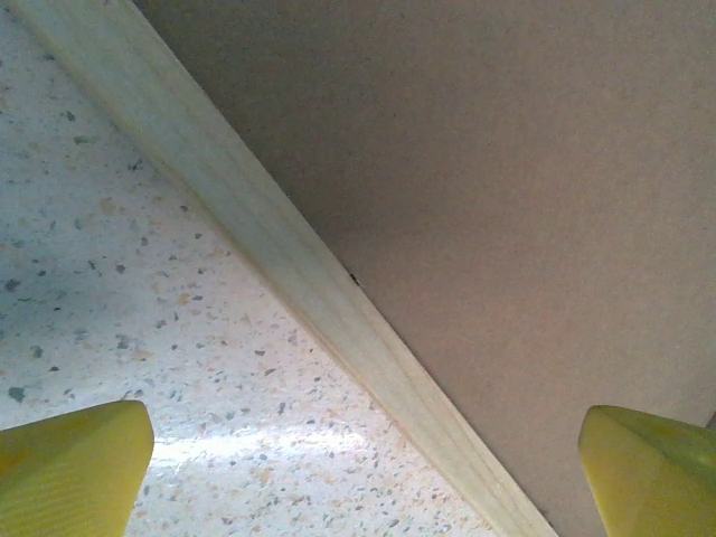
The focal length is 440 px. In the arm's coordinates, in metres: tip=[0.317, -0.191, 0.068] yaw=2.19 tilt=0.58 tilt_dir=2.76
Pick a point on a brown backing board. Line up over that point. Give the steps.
Brown backing board: at (500, 161)
Where the gripper would land: (281, 346)
Gap right in the image ≈ 0.082 m
Gap up in the image ≈ 0.061 m
Image right, in the arm's axes = (cos(yaw), sin(yaw)) = (cos(2.19), sin(2.19)) = (-0.580, 0.814)
Image up, in the arm's axes = (-sin(yaw), cos(yaw)) = (-0.814, -0.580)
Move = gap right * image right + gap up * image up = 0.082 * (-0.580, 0.814) + 0.061 * (-0.814, -0.580) = (-0.097, 0.031) m
Goal = tip + move = (0.317, -0.191) + (-0.097, 0.031) = (0.220, -0.160) m
Distance to move = sqrt((-0.097)^2 + 0.031^2) = 0.102 m
Lined up before the move (within 0.02 m)? 0.102 >= 0.02, so no
